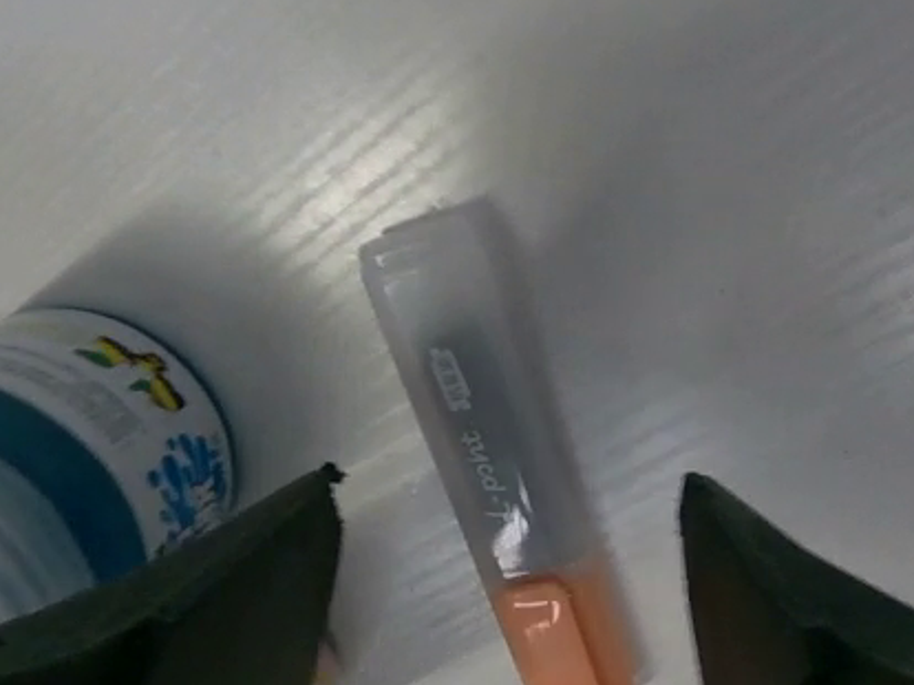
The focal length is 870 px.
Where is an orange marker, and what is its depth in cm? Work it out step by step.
Pixel: (484, 489)
Edges: (448, 496), (572, 455)
Size in the image = √((572 - 448)² + (496 - 455)²) = 131 px
Actual size ≈ 2.7 cm
Distance from the camera = focal length · actual size / size in the image = 870 · 2.7 / 131 = 17.9 cm
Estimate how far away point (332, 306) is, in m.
0.173
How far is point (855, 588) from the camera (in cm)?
9.4
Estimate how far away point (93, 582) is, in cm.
13.9
